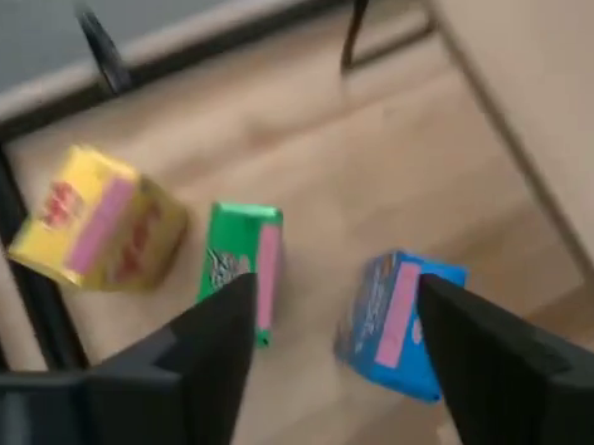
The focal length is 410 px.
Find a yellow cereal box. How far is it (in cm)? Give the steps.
Location: (97, 241)
Edges: (75, 284), (132, 169)
Span in the image = √((132 − 75)² + (284 − 169)²) = 128 px
True span ≈ 6.6 cm
Depth = focal length × true span ÷ span in the image = 410 × 6.6 ÷ 128 = 21.1 cm
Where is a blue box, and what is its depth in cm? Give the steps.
Location: (380, 346)
Edges: (383, 385), (417, 257)
Span in the image = √((417 − 383)² + (385 − 257)²) = 132 px
True span ≈ 6.8 cm
Depth = focal length × true span ÷ span in the image = 410 × 6.8 ÷ 132 = 21.1 cm
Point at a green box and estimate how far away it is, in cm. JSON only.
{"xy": [243, 248], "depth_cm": 21.5}
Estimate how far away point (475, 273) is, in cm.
34.7
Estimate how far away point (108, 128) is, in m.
0.345
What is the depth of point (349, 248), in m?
0.342
